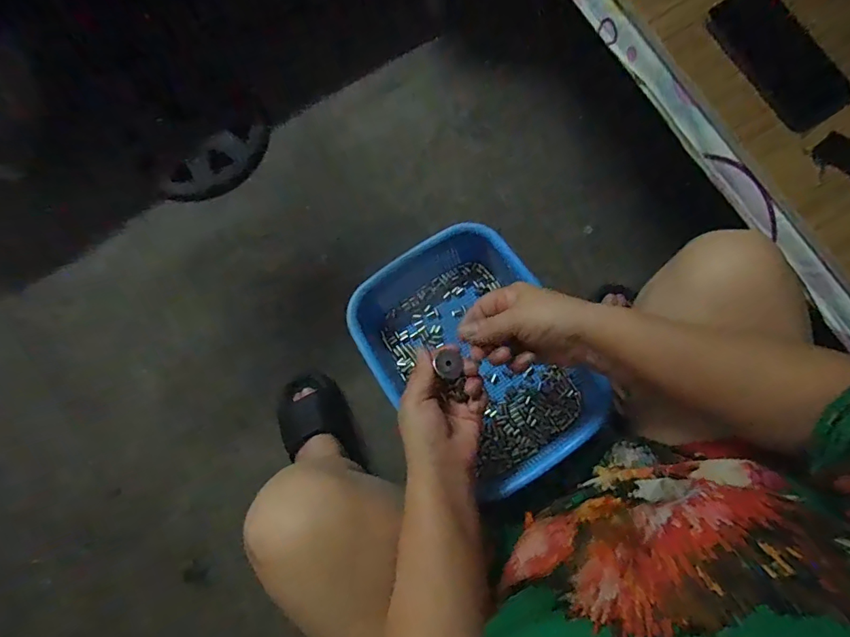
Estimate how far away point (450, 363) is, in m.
0.45
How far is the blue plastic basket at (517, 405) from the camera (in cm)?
56.1
